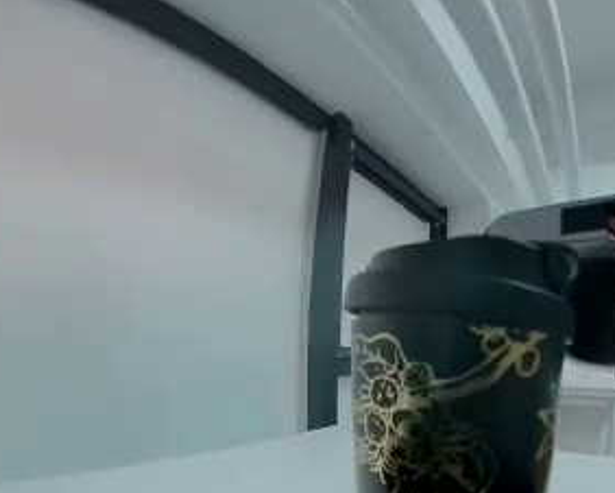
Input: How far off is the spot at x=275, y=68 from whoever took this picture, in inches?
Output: 45.4 in
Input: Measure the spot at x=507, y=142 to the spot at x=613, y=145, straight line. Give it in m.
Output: 1.504 m
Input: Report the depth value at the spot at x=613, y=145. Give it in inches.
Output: 81.3 in
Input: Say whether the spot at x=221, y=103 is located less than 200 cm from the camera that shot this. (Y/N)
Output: Y
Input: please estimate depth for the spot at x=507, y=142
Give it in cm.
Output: 164.2 cm
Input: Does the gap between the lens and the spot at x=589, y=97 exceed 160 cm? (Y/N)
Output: Y
